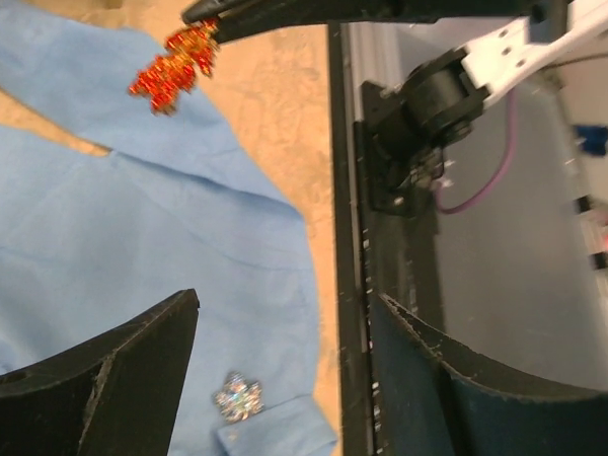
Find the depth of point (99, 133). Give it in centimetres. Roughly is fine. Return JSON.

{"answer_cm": 35}

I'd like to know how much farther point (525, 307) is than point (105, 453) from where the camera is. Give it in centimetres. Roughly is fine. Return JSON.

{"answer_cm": 48}

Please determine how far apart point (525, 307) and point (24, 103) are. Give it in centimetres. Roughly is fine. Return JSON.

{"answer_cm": 64}

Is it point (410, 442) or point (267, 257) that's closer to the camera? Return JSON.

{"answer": "point (410, 442)"}

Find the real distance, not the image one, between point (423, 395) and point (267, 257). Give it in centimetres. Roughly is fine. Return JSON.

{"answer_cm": 32}

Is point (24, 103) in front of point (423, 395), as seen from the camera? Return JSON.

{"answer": false}

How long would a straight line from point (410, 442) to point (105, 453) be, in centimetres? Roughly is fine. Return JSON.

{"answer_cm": 7}

